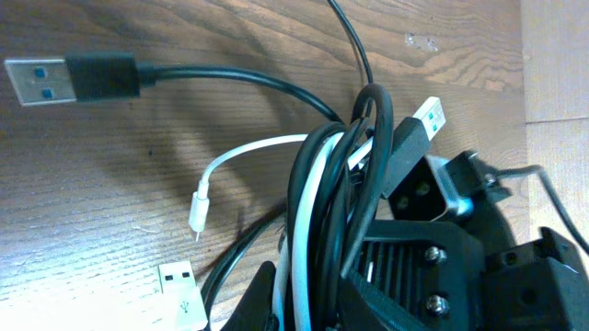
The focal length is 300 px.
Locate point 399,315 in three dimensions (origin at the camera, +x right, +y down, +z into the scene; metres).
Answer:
(0.034, 0.050, 0.099)

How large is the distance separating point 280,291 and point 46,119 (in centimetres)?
13.7

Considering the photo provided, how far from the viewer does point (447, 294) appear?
11.0 cm

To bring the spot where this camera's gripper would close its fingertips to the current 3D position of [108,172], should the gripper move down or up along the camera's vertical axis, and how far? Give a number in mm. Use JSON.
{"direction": "up", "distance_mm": 31}

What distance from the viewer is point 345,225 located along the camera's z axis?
3.19 inches

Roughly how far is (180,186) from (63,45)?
89 millimetres

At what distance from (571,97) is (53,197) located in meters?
0.873

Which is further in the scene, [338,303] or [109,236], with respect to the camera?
[109,236]

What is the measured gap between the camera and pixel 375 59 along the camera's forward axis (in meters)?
0.305

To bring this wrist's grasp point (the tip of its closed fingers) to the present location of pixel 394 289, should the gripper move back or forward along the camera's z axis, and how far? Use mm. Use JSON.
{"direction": "forward", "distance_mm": 20}

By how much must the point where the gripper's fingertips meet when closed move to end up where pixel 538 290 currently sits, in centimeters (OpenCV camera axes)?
(8.5, 1.0, 0.8)

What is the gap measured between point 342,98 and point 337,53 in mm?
40

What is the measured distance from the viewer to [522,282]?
108 mm

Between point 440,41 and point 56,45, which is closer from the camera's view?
point 56,45

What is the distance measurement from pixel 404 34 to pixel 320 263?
0.343m

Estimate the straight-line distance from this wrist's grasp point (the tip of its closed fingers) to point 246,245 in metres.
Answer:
0.114

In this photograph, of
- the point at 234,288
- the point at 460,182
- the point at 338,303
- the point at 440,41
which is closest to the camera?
the point at 338,303

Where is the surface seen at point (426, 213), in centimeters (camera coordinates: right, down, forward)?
(7.3, 2.7, 16.8)

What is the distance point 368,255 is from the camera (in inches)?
4.96

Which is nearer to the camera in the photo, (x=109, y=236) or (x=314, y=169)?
(x=314, y=169)

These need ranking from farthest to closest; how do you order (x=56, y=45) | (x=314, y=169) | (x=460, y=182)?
1. (x=460, y=182)
2. (x=56, y=45)
3. (x=314, y=169)

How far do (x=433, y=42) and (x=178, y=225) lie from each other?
38.5cm

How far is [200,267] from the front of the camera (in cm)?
18.5

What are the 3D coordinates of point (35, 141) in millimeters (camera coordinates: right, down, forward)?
(-118, -11, 133)

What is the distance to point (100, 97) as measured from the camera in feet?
0.484

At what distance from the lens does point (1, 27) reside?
0.414 feet

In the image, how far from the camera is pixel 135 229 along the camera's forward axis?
0.161 meters
